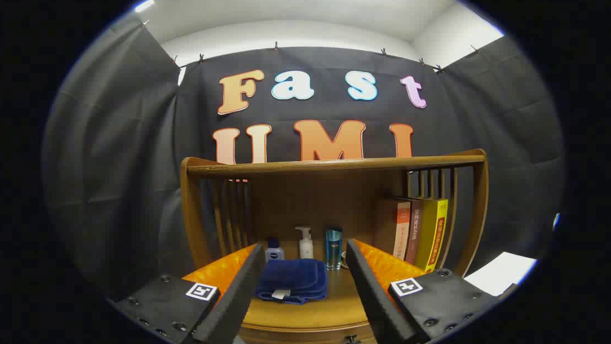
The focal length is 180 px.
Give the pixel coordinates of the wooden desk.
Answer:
(306, 312)

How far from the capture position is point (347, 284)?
1.394 ft

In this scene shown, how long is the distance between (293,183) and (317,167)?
1.191ft

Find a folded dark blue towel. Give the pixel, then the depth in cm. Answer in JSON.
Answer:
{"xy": [292, 280], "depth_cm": 37.9}

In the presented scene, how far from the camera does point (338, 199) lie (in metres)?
0.590

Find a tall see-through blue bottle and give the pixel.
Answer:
(334,248)

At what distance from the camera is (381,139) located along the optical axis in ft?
2.872

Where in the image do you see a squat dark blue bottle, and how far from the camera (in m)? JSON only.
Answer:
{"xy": [274, 250], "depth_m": 0.529}

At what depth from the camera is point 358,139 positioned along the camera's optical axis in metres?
0.871

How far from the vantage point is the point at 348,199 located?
0.591 meters

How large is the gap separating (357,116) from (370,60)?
554 millimetres

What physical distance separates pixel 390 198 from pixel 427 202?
12.8 centimetres

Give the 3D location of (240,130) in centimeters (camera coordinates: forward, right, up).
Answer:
(86.4, -33.3, 24.3)

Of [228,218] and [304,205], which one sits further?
[304,205]

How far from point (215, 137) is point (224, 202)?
653 mm

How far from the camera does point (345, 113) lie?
0.882 m

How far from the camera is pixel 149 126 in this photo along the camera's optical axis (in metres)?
0.677

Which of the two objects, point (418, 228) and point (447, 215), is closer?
point (447, 215)

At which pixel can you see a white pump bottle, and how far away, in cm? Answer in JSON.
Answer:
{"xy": [305, 243], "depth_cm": 53.9}

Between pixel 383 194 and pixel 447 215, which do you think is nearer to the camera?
pixel 447 215

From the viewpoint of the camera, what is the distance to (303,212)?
1.913 ft

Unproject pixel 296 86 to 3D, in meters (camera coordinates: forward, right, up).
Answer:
(0.894, -0.045, 0.544)

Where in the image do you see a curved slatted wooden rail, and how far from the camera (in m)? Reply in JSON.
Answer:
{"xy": [335, 165], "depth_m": 0.235}
